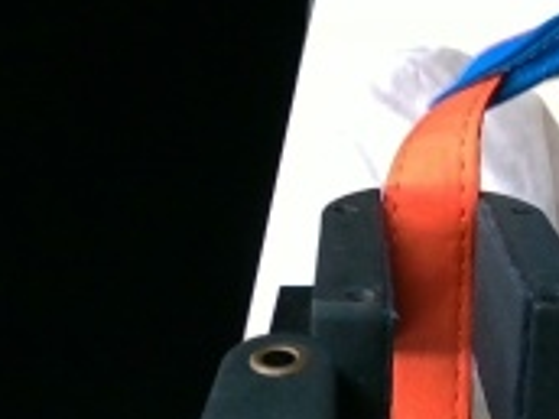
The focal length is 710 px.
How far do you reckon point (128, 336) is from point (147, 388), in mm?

101

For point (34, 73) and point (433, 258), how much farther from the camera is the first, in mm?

982

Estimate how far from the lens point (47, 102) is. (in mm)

1101

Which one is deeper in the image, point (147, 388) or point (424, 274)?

point (147, 388)

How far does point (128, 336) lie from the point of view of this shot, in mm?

1200

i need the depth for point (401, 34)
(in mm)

631

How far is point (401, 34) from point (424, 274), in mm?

557

